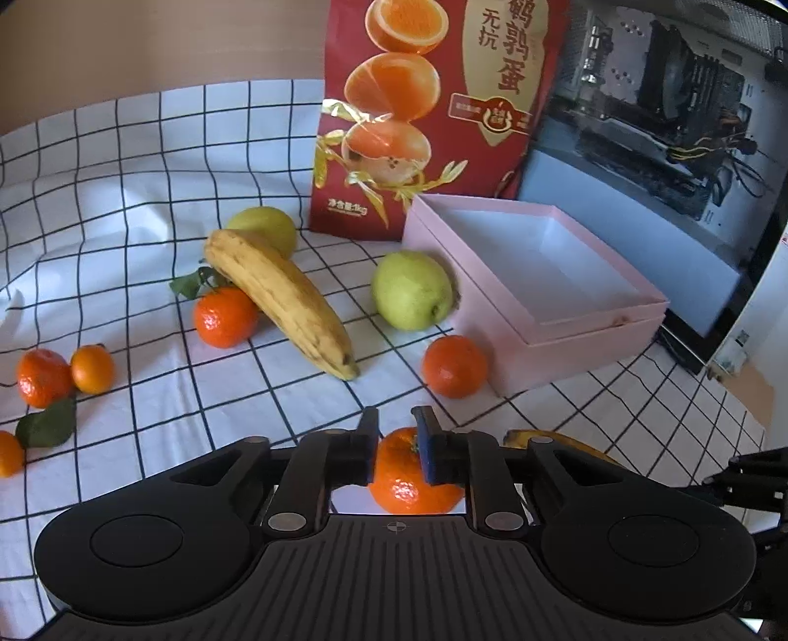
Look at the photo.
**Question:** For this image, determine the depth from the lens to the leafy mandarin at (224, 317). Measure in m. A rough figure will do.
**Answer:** Approx. 0.22 m

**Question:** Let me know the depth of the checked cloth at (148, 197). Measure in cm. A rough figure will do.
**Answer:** Approx. 26 cm

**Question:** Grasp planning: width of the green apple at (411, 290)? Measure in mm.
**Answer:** Approx. 57 mm

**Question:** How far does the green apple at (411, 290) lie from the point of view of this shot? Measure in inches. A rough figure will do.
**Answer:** Approx. 10 in

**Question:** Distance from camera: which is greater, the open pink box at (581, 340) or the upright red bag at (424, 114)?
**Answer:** The upright red bag

